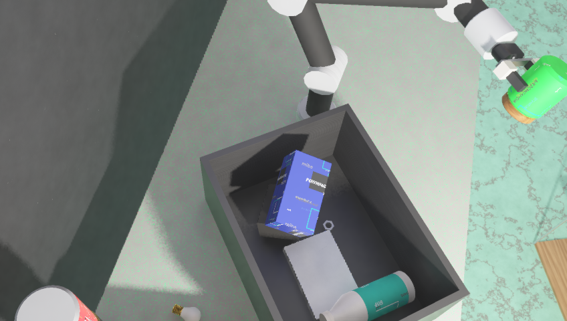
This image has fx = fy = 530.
Quick one: the jar located at [538, 89] or the surface at [308, 112], which is farther out from the camera?
1: the surface at [308, 112] 2: the jar located at [538, 89]
Answer:
1
If I'm looking through this camera, how far away is the bulb located at [187, 313]?
1: 93.2 cm 2: 47.1 cm
Answer:
1
Please compare the surface at [529, 99] and the surface at [402, 181] and say which is nearer to the camera.
1: the surface at [529, 99] 2: the surface at [402, 181]
Answer:
1
Estimate depth: the box located at [319, 271].
1: 319.5 cm 2: 574.1 cm 3: 177.8 cm 4: 99.0 cm
Answer:
4
